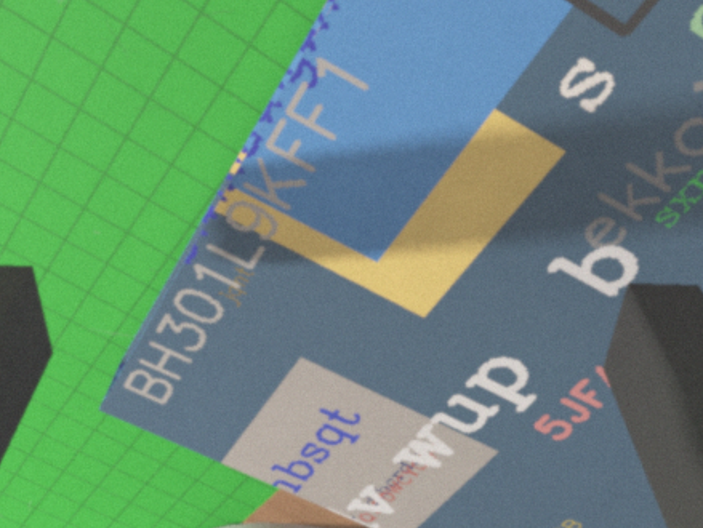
Work out how far the spot at pixel <4, 130> is from the camera's viewpoint. Reply in plain English.

The z-distance from the camera to the spot at pixel <4, 130> is 160 millimeters.

Between the book at <518, 208> and the spot at pixel <393, 330>, how far is it? Reply in plain English.

The distance separating the spot at pixel <393, 330> and the book at <518, 208> is roughly 38 millimeters.

is the spot at pixel <183, 298> further away than 320 millimeters from cam

No

Distance of the spot at pixel <412, 439> from the lens? Reply in plain English.

Seen from the camera, the spot at pixel <412, 439> lies at a depth of 181 millimeters.

For this photo, is the spot at pixel <341, 332> or the spot at pixel <585, 34> closer to the camera? Reply in plain English.

In the depth comparison of the spot at pixel <341, 332> and the spot at pixel <585, 34>, the closer one is the spot at pixel <585, 34>.

How far from the camera would you say the book at <518, 208> is? Reply in plain English.

From where the picture was taken, the book at <518, 208> is about 144 millimeters away.

